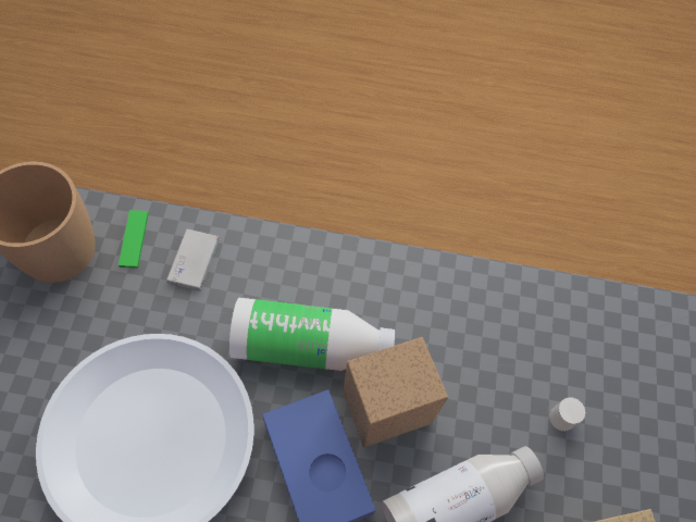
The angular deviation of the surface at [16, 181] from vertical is 1 degree.
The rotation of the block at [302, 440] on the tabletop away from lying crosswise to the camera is 68 degrees.
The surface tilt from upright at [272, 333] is 67 degrees.
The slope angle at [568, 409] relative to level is 0 degrees.
